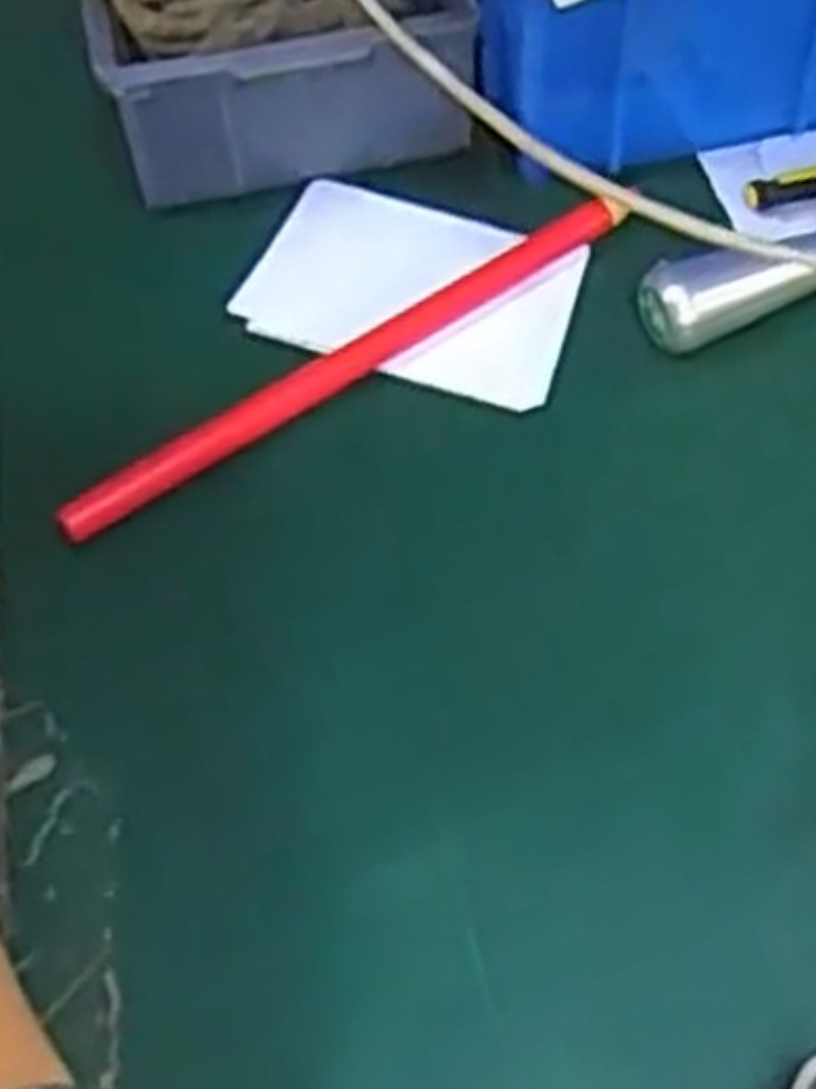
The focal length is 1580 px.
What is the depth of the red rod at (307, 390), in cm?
39.3
